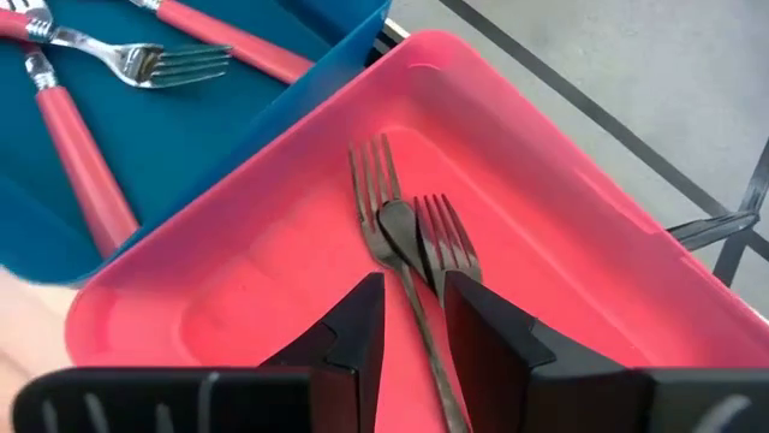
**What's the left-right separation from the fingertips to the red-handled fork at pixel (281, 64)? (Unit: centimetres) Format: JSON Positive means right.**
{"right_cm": -6.6}

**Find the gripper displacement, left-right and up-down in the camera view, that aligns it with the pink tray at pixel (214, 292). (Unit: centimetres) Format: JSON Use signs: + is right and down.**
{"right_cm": -9.1, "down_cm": 4.3}

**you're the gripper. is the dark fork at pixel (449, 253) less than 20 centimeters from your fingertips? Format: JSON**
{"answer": true}

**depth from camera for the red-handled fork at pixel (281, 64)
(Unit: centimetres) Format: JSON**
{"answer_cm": 21.4}

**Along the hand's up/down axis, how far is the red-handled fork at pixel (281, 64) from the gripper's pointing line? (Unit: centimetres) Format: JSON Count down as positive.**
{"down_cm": -6.1}

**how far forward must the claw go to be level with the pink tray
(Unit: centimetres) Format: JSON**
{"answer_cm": 6.7}

